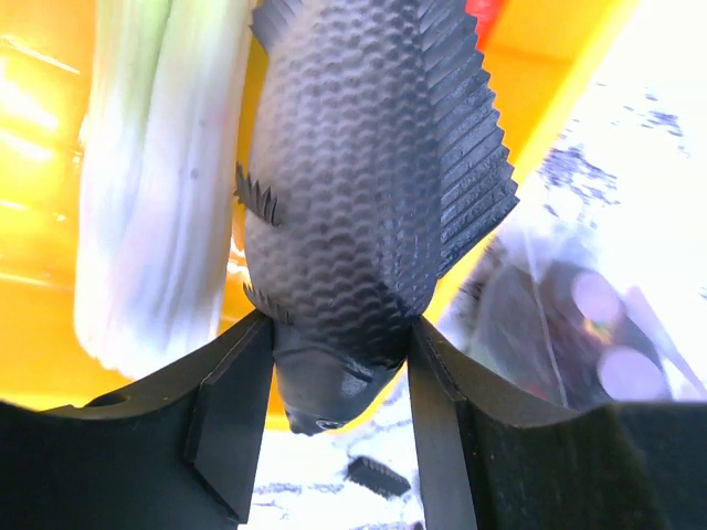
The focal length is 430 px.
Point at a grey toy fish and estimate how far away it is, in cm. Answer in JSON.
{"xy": [377, 181], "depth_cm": 11.1}
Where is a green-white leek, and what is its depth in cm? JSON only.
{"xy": [162, 110], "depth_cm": 13.8}
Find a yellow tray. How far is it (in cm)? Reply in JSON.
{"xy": [546, 44], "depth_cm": 15.9}
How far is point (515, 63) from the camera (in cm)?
16.9
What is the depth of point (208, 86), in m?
0.139
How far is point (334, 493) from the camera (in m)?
0.354
